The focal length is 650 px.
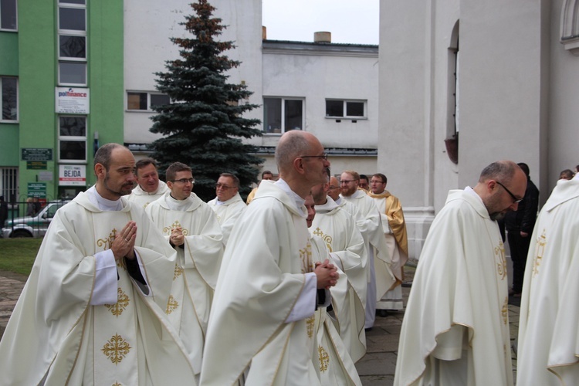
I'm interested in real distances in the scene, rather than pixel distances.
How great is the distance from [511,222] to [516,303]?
4.07 ft

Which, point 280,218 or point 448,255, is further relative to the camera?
point 448,255

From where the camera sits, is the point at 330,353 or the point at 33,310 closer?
the point at 330,353

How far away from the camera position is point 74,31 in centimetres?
2422

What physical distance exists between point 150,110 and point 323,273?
21.9m

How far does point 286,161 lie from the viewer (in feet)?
11.4

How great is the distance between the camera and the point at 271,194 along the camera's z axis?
3402 mm

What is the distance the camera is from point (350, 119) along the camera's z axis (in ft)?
83.9

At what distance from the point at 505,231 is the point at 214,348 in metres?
7.56

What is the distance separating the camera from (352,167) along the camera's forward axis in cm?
2547

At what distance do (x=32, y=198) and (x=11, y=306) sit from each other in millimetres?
13874

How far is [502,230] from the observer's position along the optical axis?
991cm

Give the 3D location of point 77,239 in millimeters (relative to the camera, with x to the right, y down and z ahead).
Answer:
(-1408, 310, 4316)

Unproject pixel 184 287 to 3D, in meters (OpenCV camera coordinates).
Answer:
(-1.08, 0.97, 6.67)

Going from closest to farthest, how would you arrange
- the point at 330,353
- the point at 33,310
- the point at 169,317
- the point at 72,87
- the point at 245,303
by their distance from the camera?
the point at 245,303 → the point at 330,353 → the point at 33,310 → the point at 169,317 → the point at 72,87

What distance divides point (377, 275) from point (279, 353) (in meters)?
5.82

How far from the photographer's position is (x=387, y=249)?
8.73m

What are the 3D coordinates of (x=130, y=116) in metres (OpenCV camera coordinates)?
(-5.96, -2.87, 24.30)

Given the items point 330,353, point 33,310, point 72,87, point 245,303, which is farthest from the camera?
point 72,87

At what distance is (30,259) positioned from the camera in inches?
621

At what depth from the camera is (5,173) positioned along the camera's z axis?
24047 mm

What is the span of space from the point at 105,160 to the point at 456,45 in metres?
9.88

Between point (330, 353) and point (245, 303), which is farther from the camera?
point (330, 353)
